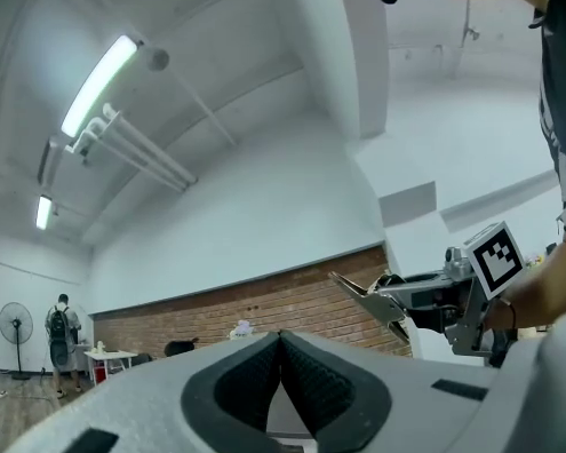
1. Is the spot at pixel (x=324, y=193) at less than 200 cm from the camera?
Yes.
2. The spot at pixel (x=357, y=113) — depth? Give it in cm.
101.8 cm.
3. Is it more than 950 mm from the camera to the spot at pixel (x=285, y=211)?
Yes.
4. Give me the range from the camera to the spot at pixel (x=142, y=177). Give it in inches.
79.0 in.
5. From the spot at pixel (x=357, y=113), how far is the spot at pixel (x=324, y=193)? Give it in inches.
24.1 in.
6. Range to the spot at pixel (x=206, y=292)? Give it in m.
1.487 m.
